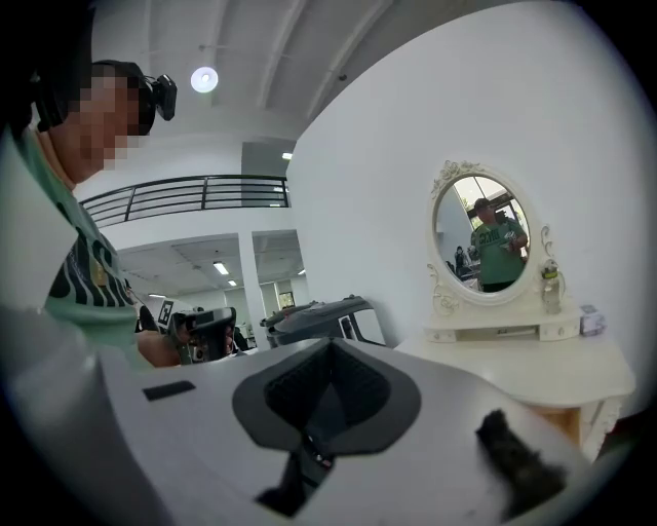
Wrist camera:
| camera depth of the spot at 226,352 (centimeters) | 25.8 |
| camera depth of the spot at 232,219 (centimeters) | 229.7 |
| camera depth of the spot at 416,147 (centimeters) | 73.0 |
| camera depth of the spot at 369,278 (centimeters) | 126.8 |
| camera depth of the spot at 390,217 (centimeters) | 100.1 |
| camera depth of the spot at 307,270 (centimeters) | 248.5 |
